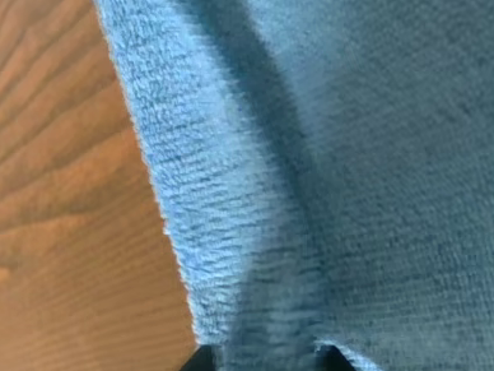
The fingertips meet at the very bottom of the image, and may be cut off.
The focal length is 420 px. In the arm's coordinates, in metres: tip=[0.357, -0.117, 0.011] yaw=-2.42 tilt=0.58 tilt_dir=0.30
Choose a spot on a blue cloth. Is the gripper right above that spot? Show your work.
Blue cloth: pixel (405, 140)
Spot straight below the gripper: (263, 364)
Offset right in the image ≈ 0.024 m
Offset up in the image ≈ 0.051 m
Image right, in the arm's axes = (cos(yaw), sin(yaw)) = (cos(-2.42), sin(-2.42)) = (-0.751, -0.661)
Image up, in the arm's axes = (-sin(yaw), cos(yaw)) = (0.661, -0.751)
Move = offset right * image right + offset up * image up = 0.024 * (-0.751, -0.661) + 0.051 * (0.661, -0.751) = (0.016, -0.054) m
Goal = tip + move = (0.357, -0.117) + (0.016, -0.054) = (0.373, -0.171) m
Distance to move = sqrt(0.016^2 + (-0.054)^2) = 0.056 m
Lined up (within 0.02 m)? 0.056 >= 0.02, so no
